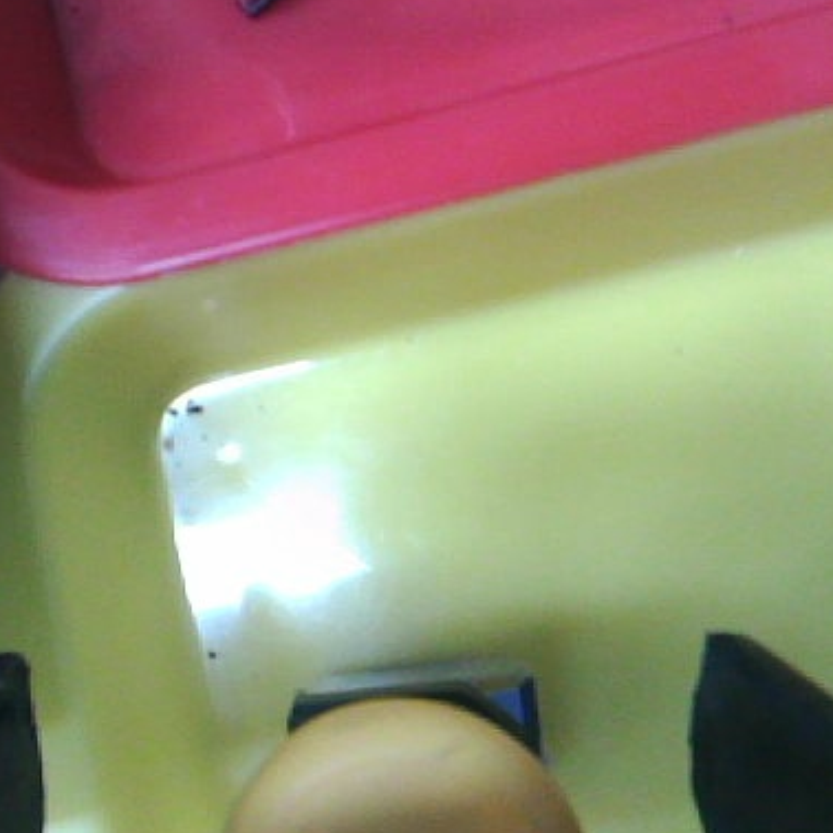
### Looking at this photo, which direction (right or left) should the gripper shift to avoid the yellow tray at (x=578, y=424)? Return JSON.
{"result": "left"}

### Getting the red tray at (x=80, y=100) to the yellow tray at (x=578, y=424) means moving it which way on screen, right or left? Return JSON.
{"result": "right"}

### Against the yellow tray at (x=578, y=424), is the red tray at (x=80, y=100) down or up in the picture? Return JSON.
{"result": "up"}

### Would the fingertips undershoot the level of the red tray at (x=80, y=100) were the gripper moved 20 cm forward along its axis? Return JSON.
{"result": false}

